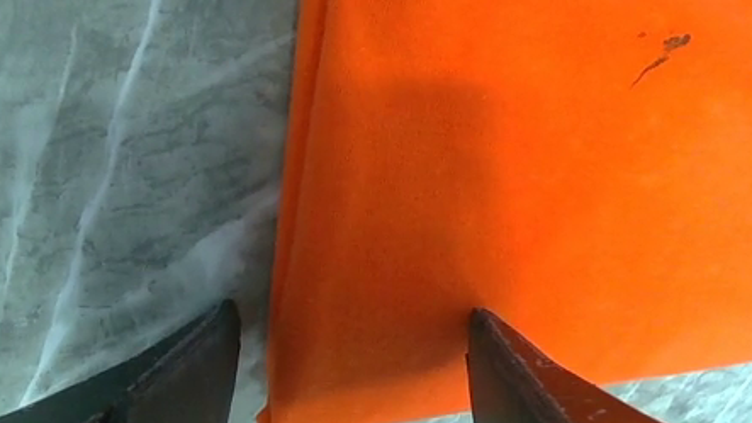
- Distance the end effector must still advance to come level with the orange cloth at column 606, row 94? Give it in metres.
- 0.041 metres
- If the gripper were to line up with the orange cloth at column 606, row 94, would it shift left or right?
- right
